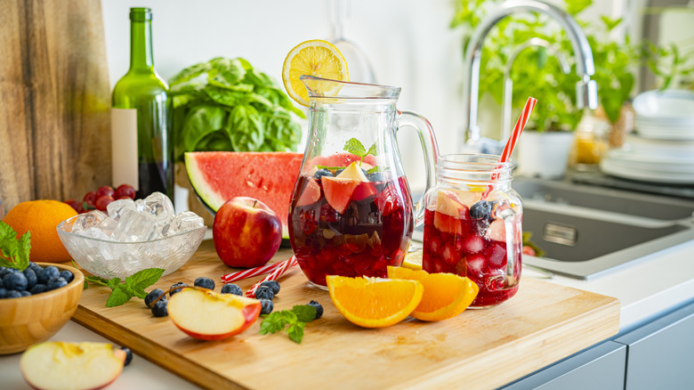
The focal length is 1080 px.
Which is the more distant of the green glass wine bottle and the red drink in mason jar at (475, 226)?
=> Of the two, the green glass wine bottle and the red drink in mason jar at (475, 226), the farther is the green glass wine bottle.
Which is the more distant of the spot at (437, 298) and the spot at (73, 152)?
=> Of the two, the spot at (437, 298) and the spot at (73, 152), the farther is the spot at (73, 152).
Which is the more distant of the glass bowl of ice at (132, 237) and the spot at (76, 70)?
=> Of the two, the glass bowl of ice at (132, 237) and the spot at (76, 70), the farther is the spot at (76, 70).
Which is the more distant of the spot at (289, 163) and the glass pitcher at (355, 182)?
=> Of the two, the spot at (289, 163) and the glass pitcher at (355, 182), the farther is the spot at (289, 163).
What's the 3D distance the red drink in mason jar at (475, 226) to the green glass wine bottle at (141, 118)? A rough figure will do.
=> distance from the red drink in mason jar at (475, 226) to the green glass wine bottle at (141, 118) is roughly 0.5 m
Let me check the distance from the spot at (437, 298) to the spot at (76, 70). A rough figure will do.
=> The real-world distance between the spot at (437, 298) and the spot at (76, 70) is approximately 0.6 m.
